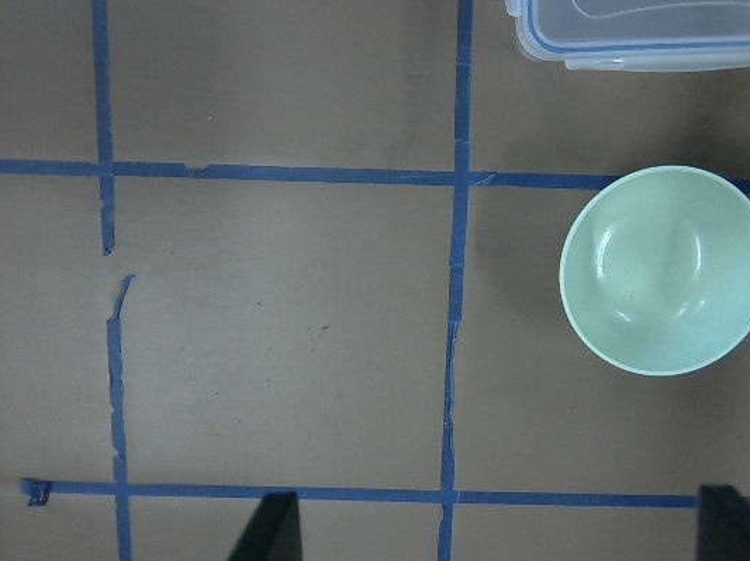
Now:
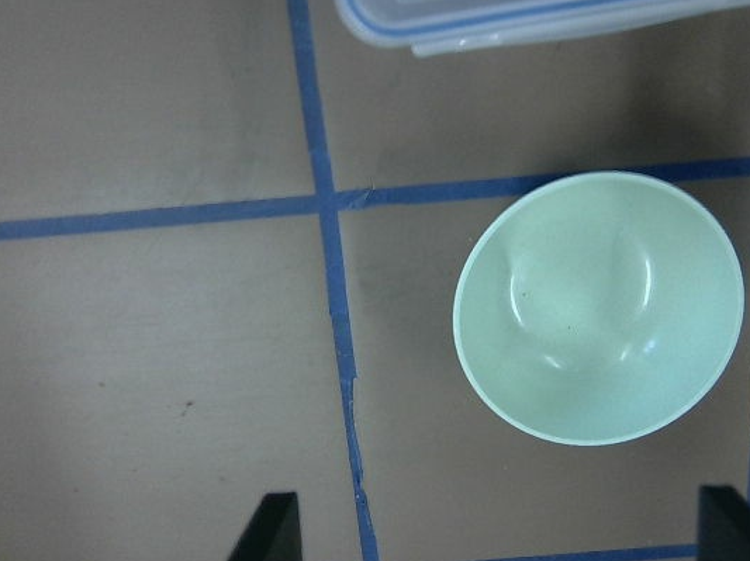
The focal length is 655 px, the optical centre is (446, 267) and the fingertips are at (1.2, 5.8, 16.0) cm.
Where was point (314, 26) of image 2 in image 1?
[474, 50]
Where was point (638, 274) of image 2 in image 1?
[689, 259]
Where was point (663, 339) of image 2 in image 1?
[705, 307]
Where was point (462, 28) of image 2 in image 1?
[601, 52]
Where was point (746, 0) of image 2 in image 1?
out of view
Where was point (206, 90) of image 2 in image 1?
[387, 86]
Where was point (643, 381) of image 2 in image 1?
[688, 336]
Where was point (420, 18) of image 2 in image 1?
[575, 42]
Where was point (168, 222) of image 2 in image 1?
[339, 179]
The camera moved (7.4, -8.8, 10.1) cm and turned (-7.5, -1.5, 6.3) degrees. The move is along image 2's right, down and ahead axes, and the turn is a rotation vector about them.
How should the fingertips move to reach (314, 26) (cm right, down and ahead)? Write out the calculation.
In image 1: (474, 50)
Lens distortion: small
Corrected for the turn = (474, 50) rotated by (7.5, 1.5, -6.3) degrees = (463, -53)
Parallax in x = 463 - 314 = 149 px
Pixels from centre = 463 - 446 = 17 px
Depth = (focal length * move right - pixels from centre * move ahead) / parallax = (655 * 7.4 - 17 * 10.1) / 149 = (4847 - 171.7) / 149 = 4675.3 / 149 = 31.4 cm
Right of the camera = (x - centre x) * depth / focal length = (314 - 446) * 31.4 / 655 = -6.3 cm
Down from the camera = (y - centre y) * depth / focal length = (26 - 267) * 31.4 / 655 = -11.6 cm
From the fingertips = (right, down, depth) - fingertips = (-6.3, -11.6, 31.4) - (1.2, 5.8, 16.0) = (-7.5, -17.4, 15.4) cm
Would closing now pinch that exact spot? no
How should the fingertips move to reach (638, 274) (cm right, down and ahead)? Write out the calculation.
In image 1: (689, 259)
Lens distortion: small
Corrected for the turn = (689, 259) rotated by (7.5, 1.5, -6.3) degrees = (705, 144)
Parallax in y = 144 - 274 = -130 px
Pixels from centre = 144 - 267 = -123 px
Depth = (focal length * move down - pixels from centre * move ahead) / parallax = (655 * (-8.8) - (-123) * 10.1) / (-130) = (-5764 - (-1242.3)) / (-130) = -4521.7 / (-130) = 34.8 cm
Right of the camera = (x - centre x) * depth / focal length = (638 - 446) * 34.8 / 655 = 10.2 cm
Down from the camera = (y - centre y) * depth / focal length = (274 - 267) * 34.8 / 655 = 0.4 cm
From the fingertips = (right, down, depth) - fingertips = (10.2, 0.4, 34.8) - (1.2, 5.8, 16.0) = (9.0, -5.4, 18.8) cm
Would closing now pinch that exact spot? no
